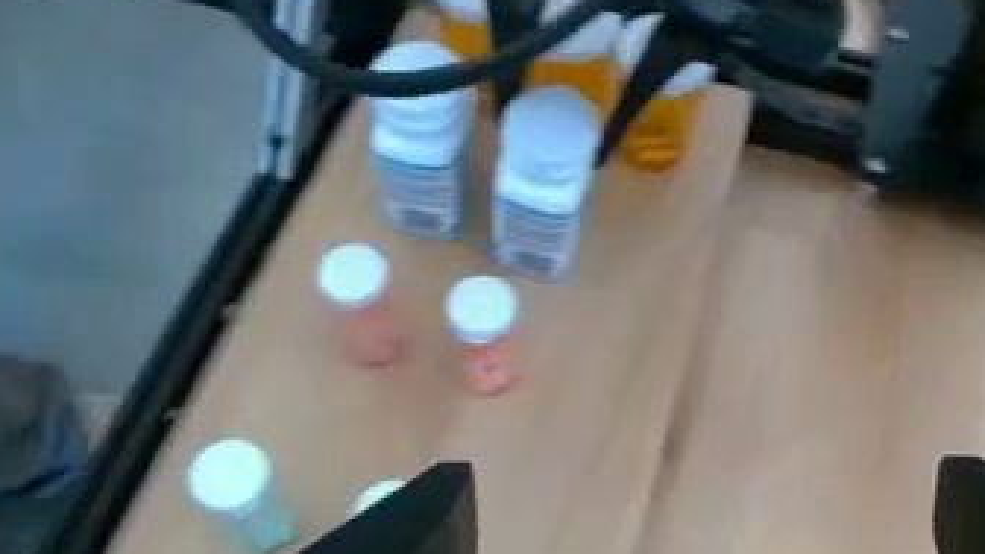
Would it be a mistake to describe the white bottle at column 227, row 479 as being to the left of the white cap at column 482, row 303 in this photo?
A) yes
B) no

B)

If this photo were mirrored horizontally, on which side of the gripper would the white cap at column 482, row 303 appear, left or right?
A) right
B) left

A)

